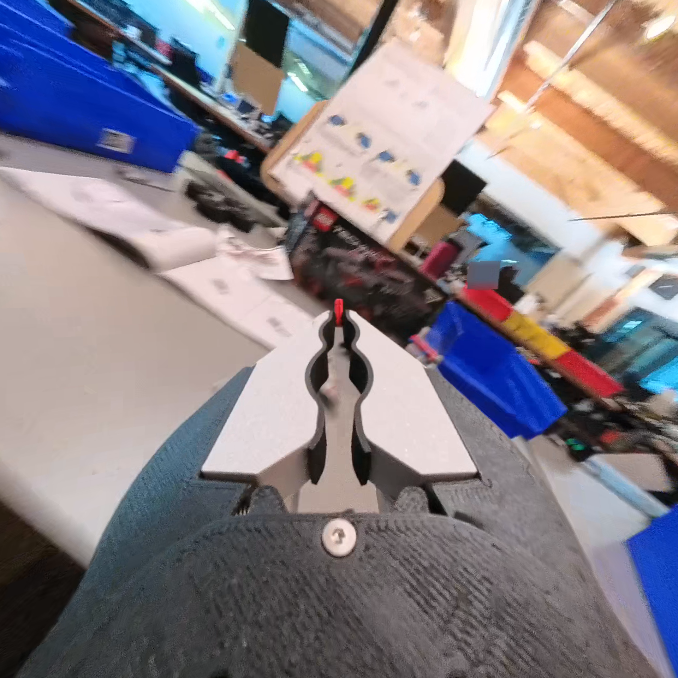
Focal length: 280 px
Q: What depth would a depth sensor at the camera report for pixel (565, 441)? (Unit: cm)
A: Approximately 67 centimetres.
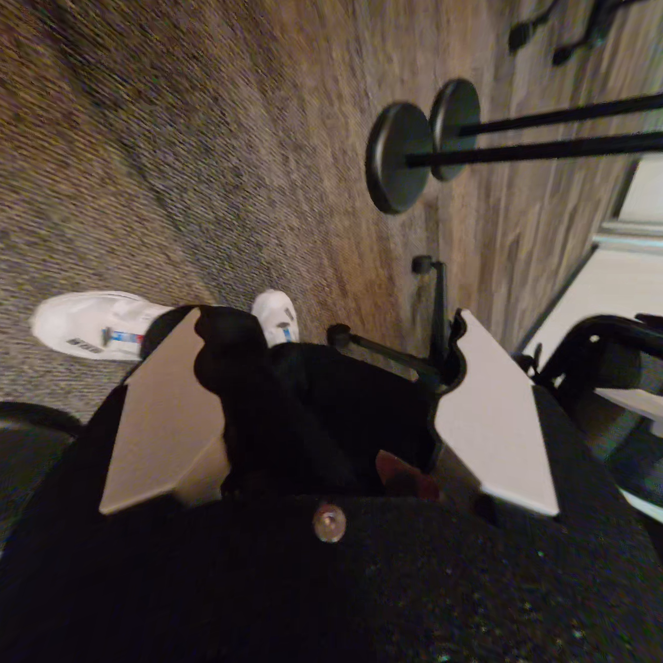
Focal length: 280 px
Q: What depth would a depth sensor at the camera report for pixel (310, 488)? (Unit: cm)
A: Approximately 19 centimetres.
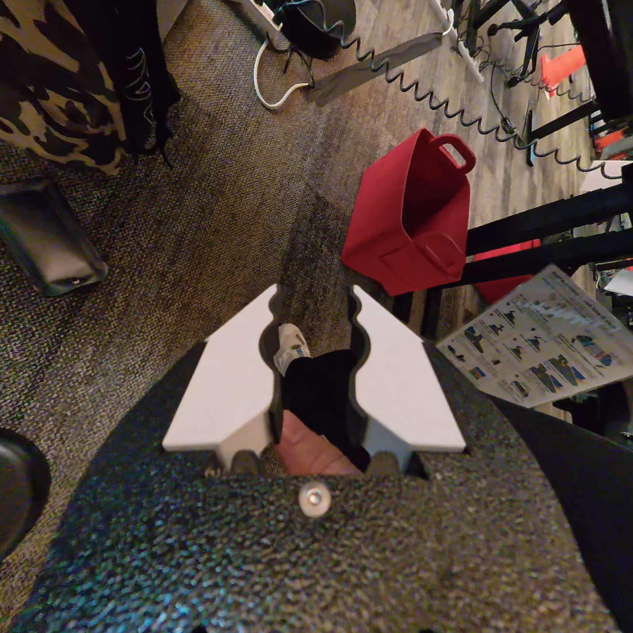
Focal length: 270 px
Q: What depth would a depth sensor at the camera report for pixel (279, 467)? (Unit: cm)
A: Approximately 72 centimetres.
